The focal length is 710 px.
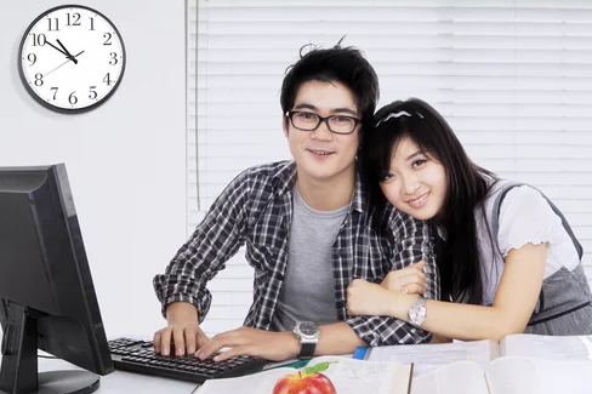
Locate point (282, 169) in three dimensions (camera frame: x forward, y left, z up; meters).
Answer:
(1.94, 0.04, 0.08)

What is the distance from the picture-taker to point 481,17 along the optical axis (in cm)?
283

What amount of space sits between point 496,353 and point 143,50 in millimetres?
1986

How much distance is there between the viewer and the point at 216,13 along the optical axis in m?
2.85

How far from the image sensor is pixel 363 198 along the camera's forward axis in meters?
1.81

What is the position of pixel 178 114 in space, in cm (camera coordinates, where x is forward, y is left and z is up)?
(276, 45, 32)

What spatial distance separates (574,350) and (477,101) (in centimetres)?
179

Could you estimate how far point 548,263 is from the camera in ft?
5.49

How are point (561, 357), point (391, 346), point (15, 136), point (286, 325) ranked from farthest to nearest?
point (15, 136) → point (286, 325) → point (391, 346) → point (561, 357)

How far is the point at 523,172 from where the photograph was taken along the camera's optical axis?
2.82 metres

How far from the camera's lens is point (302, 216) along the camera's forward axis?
1875 mm

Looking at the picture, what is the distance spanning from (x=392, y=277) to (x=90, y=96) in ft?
5.41

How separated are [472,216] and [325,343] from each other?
0.51 m

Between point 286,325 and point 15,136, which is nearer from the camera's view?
point 286,325

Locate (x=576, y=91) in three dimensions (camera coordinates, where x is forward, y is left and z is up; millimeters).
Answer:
(2842, -1125, 423)

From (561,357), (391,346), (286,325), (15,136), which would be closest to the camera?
(561,357)

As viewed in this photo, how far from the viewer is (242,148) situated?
9.32 ft

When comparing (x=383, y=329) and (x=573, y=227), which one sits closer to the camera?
(x=383, y=329)

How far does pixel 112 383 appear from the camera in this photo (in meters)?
1.17

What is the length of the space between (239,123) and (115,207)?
1.93ft

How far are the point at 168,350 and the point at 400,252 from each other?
1.90 ft

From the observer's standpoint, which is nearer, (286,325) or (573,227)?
(286,325)

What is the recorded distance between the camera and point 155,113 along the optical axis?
2755 millimetres
